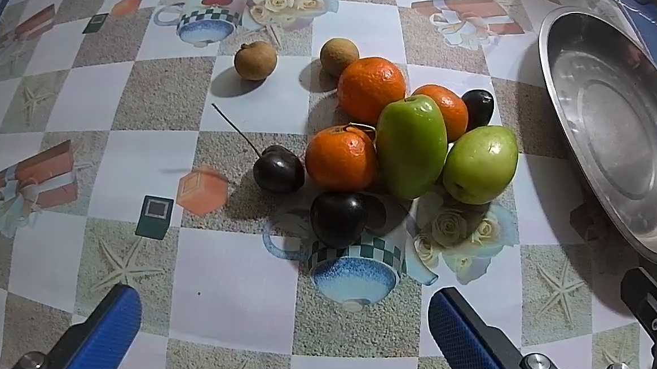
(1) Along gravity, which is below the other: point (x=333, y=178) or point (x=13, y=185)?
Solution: It's point (x=13, y=185).
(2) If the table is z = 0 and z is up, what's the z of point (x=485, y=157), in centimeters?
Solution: It's 3.3 cm up.
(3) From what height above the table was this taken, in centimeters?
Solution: The camera is at 18.1 cm.
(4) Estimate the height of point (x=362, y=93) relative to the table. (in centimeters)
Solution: It's 2.7 cm up.
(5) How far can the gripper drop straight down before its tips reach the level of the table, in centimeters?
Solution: I'd estimate 4.7 cm.
